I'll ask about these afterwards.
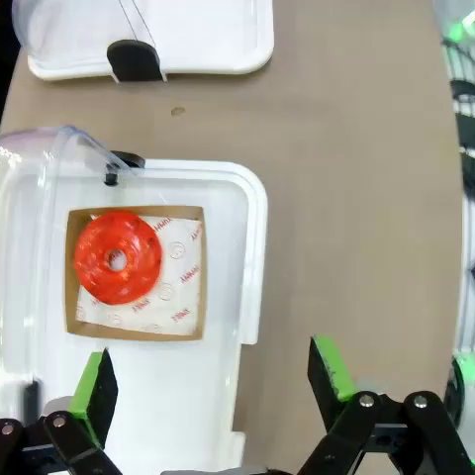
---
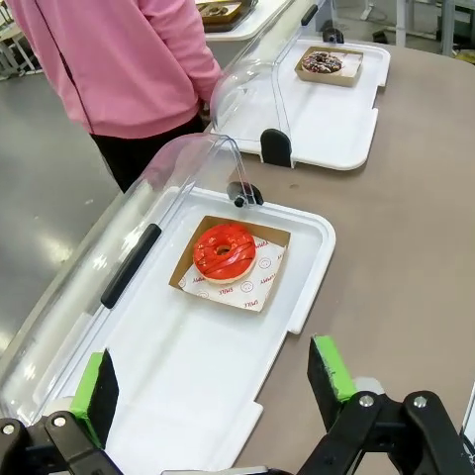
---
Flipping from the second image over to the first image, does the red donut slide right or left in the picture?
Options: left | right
left
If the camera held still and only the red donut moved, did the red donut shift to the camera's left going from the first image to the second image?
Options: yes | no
no
